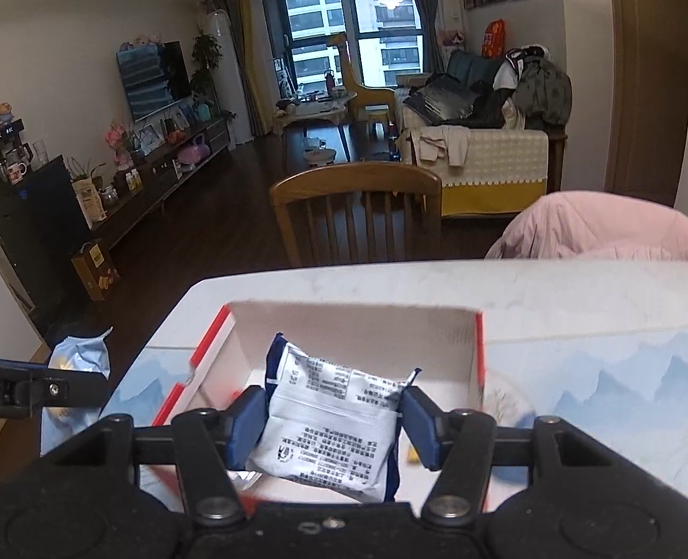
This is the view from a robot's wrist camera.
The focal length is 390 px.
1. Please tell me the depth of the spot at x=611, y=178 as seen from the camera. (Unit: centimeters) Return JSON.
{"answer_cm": 188.2}
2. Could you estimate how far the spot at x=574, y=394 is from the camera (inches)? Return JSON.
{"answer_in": 15.1}
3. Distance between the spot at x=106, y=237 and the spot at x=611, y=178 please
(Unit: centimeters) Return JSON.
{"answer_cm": 316.9}
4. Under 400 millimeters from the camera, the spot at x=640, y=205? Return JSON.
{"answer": false}
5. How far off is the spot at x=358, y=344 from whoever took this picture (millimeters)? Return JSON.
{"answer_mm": 426}
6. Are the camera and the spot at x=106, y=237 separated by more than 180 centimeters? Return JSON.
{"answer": true}
